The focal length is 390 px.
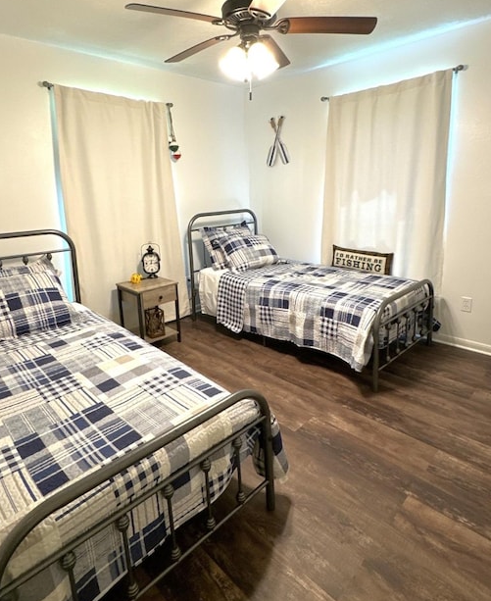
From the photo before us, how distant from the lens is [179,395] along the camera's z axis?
1.61 meters

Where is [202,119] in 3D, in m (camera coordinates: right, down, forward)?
(-0.45, -1.88, 3.97)

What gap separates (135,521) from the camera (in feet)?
4.07

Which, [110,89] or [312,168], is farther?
[312,168]

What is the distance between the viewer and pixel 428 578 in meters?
1.43

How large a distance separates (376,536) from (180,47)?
11.2 feet

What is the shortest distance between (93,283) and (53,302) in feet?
3.01

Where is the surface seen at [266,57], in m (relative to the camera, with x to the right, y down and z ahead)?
(0.11, -1.34, 2.13)

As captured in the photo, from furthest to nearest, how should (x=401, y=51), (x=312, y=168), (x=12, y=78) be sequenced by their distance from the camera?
(x=312, y=168) > (x=401, y=51) > (x=12, y=78)

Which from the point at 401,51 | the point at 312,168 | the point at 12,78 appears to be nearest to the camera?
the point at 12,78

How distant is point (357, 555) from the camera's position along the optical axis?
1.51 m

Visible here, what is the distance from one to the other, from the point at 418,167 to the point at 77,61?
2.86 m

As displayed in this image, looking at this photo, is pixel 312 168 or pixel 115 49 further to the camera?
pixel 312 168

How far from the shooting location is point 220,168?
423 centimetres

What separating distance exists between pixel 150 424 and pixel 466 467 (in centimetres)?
159

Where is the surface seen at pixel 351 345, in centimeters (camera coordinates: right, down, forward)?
(73, 31, 270)

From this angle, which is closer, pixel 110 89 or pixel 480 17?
pixel 480 17

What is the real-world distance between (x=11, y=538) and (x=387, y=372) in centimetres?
258

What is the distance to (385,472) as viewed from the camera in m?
1.93

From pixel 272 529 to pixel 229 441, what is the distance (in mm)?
491

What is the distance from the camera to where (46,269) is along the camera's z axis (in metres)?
2.62

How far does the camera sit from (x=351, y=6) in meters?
2.39

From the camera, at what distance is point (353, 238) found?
148 inches
